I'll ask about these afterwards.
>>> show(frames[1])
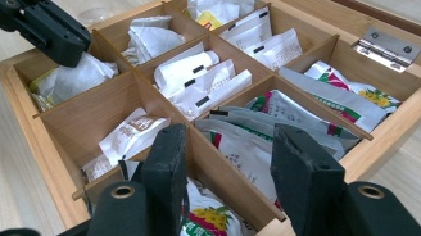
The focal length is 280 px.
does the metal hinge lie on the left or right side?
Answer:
right
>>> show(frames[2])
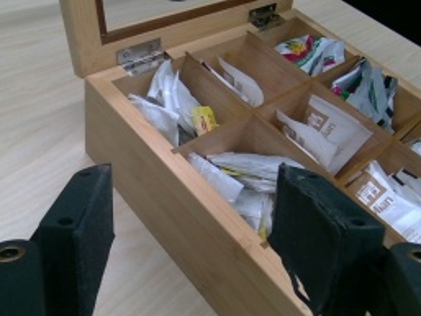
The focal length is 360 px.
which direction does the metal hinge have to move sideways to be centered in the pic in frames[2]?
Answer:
right
